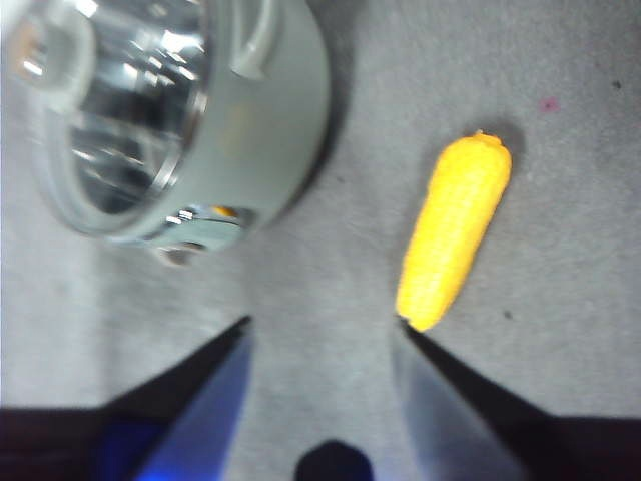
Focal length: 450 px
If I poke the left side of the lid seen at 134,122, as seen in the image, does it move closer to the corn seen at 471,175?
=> Yes
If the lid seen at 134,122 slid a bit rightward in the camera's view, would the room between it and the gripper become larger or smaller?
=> Smaller
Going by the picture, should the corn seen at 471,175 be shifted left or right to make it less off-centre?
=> Left
